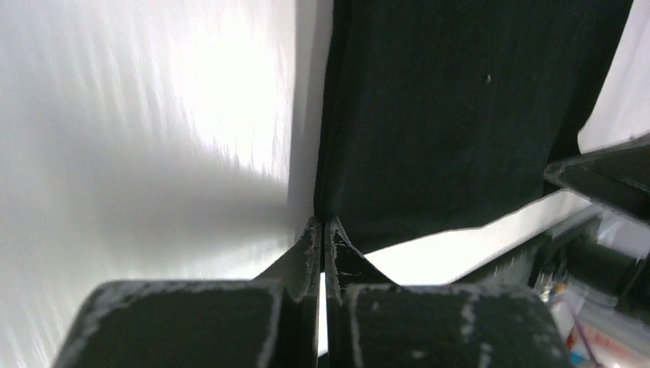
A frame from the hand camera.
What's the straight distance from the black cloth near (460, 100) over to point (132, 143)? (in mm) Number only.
160
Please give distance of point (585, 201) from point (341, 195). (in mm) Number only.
435
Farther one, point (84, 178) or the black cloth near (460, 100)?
black cloth near (460, 100)
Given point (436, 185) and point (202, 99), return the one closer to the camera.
point (202, 99)
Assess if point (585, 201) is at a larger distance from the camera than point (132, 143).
Yes.
